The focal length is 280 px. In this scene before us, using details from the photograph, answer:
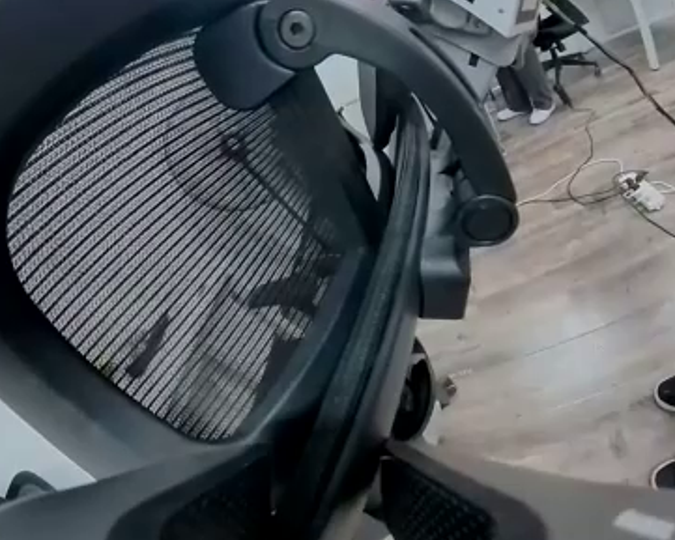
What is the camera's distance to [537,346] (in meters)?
0.776

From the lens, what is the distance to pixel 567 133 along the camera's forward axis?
1326 mm

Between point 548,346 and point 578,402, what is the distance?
7.98 inches

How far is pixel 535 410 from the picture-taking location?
0.656 metres

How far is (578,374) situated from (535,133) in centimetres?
154.5

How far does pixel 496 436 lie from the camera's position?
67.9cm

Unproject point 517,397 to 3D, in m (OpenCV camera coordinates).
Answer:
(0.550, 0.372, 0.717)

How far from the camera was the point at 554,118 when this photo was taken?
1485mm

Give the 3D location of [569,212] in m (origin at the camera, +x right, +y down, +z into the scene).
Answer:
(0.985, -0.274, 1.017)

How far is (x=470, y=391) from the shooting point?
0.823 metres

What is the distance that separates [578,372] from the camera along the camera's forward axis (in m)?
0.642

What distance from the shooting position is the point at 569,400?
0.611 m

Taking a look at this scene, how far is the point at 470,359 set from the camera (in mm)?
898

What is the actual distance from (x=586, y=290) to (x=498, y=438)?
1.897 ft

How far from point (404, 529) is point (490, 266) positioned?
121.6cm

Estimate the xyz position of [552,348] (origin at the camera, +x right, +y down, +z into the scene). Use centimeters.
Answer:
(67.9, 22.9, 74.0)
